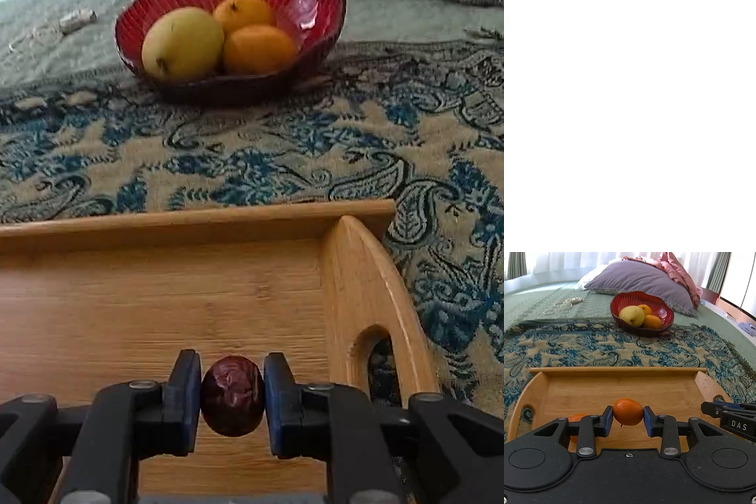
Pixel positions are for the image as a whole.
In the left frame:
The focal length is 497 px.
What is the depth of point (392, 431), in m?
0.083
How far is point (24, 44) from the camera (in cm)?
68.3
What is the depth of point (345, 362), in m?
0.200
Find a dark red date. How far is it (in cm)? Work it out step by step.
Location: (232, 395)
Edge pixels: (232, 355), (232, 437)
Apparent span = 437 - 355 = 82 px
True span: about 2.0 cm
Depth = focal length * true span / apparent span = 497 * 2.0 / 82 = 12.1 cm
